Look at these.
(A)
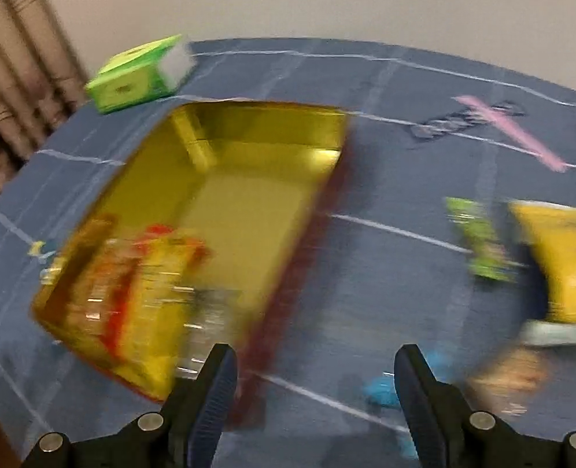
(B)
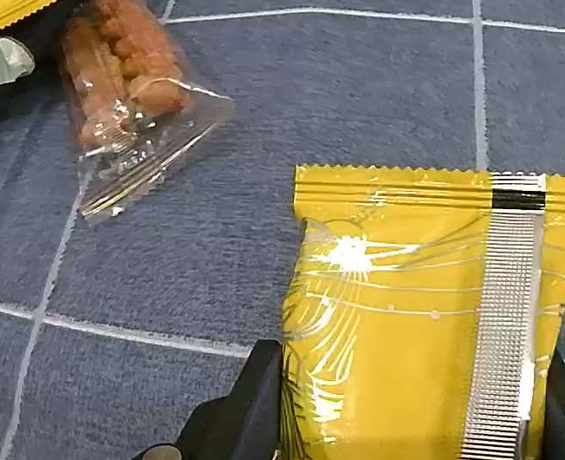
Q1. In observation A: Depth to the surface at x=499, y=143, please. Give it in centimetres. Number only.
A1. 27.6

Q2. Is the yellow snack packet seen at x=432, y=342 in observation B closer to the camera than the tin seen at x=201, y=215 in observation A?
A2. Yes.

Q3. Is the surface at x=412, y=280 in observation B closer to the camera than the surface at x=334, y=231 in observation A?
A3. Yes.

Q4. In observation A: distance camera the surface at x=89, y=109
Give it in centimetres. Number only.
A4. 51.2

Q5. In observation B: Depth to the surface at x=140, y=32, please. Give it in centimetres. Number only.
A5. 17.8

